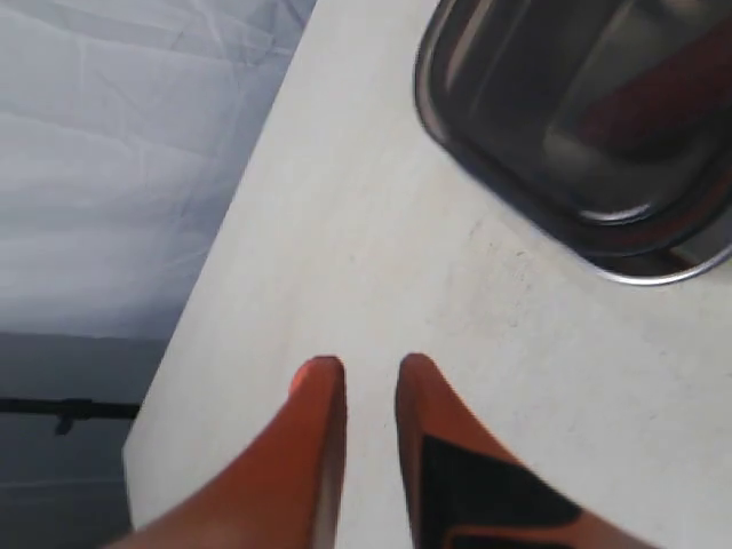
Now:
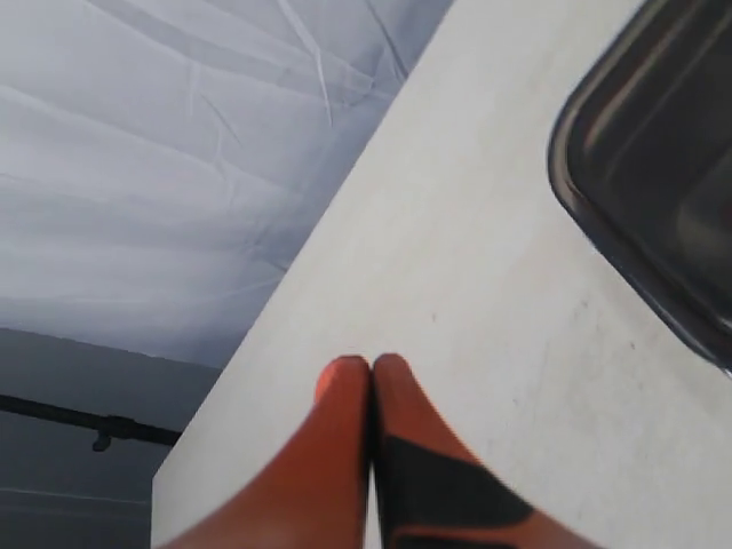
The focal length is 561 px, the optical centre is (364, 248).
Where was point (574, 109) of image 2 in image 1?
[437, 47]
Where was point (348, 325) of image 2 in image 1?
[279, 279]
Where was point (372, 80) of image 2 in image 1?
[271, 36]
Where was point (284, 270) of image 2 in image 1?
[214, 236]
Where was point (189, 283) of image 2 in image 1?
[119, 262]
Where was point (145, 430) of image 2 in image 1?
[103, 412]
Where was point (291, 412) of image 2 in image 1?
[238, 368]
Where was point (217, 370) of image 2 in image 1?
[163, 342]
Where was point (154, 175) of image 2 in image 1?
[61, 159]
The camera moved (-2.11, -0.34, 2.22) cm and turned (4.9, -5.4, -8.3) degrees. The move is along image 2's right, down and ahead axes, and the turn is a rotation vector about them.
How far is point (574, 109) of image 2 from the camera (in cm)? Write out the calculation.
Match in image 1: (437, 47)
Lens distortion: small
Corrected for the turn = (437, 47) rotated by (-4.9, 5.4, 8.3) degrees = (514, 112)
Disparity in x = 514 - 574 = -60 px
Pixels from centre = 514 - 364 = 150 px
Depth = (focal length × move right - pixels from centre × move ahead) / disparity = (561 × (-2.11) - 150 × 2.22) / (-60) = (-1183.71 - 333) / (-60) = -1516.71 / (-60) = 25.3 cm
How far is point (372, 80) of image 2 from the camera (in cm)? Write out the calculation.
Match in image 1: (271, 36)
Lens distortion: small
Corrected for the turn = (271, 36) rotated by (-4.9, 5.4, 8.3) degrees = (353, 84)
Disparity in x = 353 - 372 = -19 px
Pixels from centre = 353 - 364 = -11 px
Depth = (focal length × move right - pixels from centre × move ahead) / disparity = (561 × (-2.11) - (-11) × 2.22) / (-19) = (-1183.71 - (-24.42)) / (-19) = -1159.29 / (-19) = 61.0 cm
